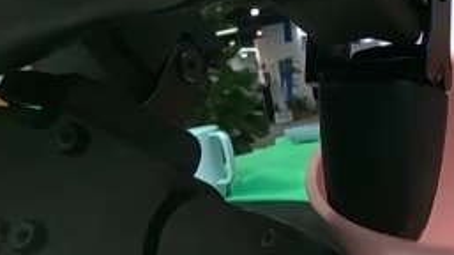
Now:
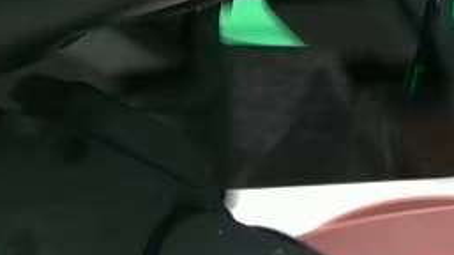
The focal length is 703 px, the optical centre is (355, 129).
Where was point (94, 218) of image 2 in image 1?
on the gripper
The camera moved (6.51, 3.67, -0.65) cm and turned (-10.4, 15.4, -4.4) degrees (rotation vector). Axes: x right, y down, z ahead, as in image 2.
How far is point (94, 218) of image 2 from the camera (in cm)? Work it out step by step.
In image 1: it moves with the camera, so can't triangulate
Depth ≈ 9.3 cm
